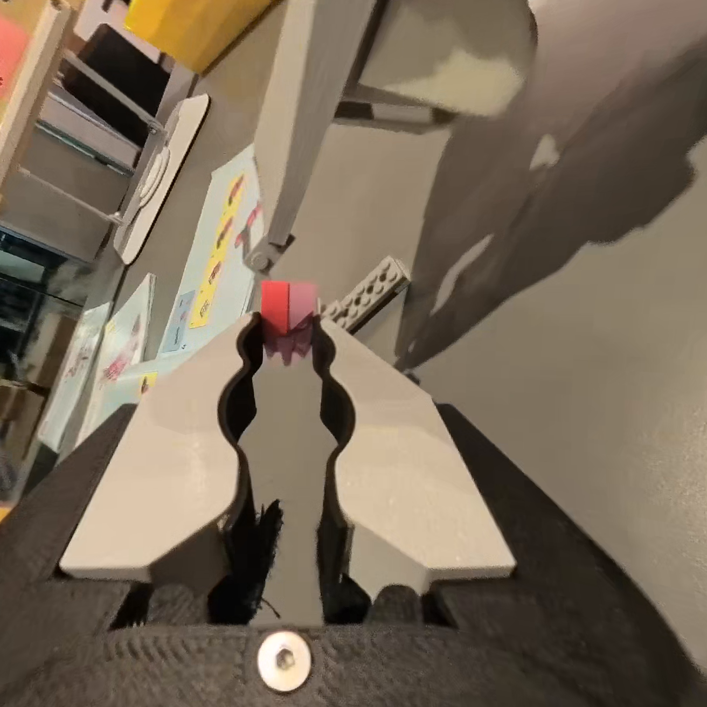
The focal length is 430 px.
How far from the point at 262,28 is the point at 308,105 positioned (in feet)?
1.50

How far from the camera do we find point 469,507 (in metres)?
0.08

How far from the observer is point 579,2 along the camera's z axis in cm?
19.1

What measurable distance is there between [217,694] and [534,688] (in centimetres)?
3.5

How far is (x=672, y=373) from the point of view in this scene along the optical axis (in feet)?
0.42

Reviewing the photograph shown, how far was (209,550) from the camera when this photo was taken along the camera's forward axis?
65 mm

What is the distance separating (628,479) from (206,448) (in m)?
0.11

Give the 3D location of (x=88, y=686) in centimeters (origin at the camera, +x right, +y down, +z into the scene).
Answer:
(-2.9, 3.7, 4.3)

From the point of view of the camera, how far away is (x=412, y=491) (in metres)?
0.08

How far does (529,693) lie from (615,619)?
2.0cm

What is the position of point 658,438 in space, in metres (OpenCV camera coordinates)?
(0.077, 0.022, 0.126)

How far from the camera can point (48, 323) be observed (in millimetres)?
2644

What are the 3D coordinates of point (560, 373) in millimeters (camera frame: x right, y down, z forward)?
(62, 7, 146)

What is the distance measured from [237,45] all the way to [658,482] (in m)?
0.57

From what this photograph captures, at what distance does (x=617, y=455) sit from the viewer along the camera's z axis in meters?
0.13

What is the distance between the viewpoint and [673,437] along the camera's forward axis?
0.12 meters

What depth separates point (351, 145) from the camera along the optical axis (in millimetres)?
268
